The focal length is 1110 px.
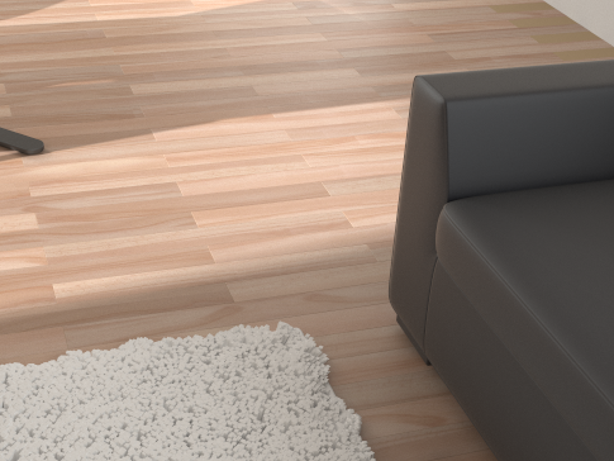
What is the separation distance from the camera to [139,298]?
275 centimetres

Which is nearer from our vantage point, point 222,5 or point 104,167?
point 104,167

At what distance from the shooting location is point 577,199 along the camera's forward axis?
7.72ft

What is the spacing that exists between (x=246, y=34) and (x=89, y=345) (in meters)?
1.95

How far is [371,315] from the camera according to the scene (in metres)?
2.77

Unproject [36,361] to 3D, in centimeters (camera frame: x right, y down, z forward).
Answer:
(-60, 29, 252)

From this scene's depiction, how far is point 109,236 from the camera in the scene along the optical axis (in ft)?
9.73

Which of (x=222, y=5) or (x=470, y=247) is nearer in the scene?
(x=470, y=247)

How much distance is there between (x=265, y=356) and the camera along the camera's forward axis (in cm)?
256

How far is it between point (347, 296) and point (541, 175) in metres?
0.63

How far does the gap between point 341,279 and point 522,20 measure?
6.98 feet

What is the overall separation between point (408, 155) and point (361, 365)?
490 millimetres

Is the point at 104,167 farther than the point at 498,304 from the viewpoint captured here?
Yes

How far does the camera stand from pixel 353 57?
4.12 metres

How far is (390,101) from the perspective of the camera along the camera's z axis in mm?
3814

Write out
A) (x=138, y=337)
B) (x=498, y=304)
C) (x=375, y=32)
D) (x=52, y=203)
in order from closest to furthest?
1. (x=498, y=304)
2. (x=138, y=337)
3. (x=52, y=203)
4. (x=375, y=32)

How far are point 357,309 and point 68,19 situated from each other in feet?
6.73

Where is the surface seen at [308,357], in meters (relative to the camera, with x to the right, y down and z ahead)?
(0.00, 0.28, 2.57)

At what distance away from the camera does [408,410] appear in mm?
2492

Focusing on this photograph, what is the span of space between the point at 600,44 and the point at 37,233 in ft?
8.19

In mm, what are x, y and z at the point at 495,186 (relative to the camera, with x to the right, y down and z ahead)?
(397, -94, 2389)

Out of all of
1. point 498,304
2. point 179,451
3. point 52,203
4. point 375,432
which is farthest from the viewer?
point 52,203

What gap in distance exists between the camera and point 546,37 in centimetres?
445
